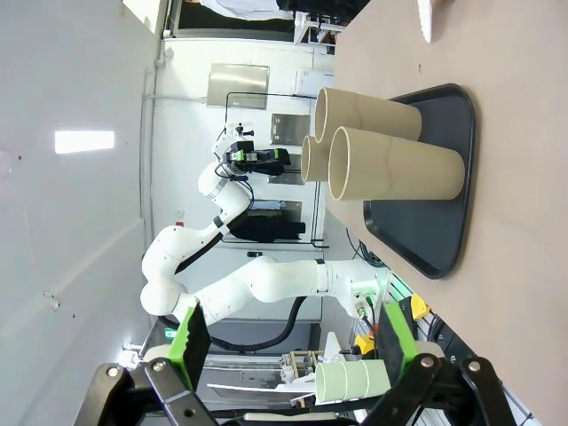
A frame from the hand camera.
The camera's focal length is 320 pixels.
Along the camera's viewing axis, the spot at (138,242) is 3986 mm out.
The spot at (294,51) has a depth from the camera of 4178 mm.
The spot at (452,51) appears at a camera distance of 359 mm.
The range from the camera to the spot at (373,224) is 639 mm.
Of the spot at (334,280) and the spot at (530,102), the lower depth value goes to the spot at (530,102).
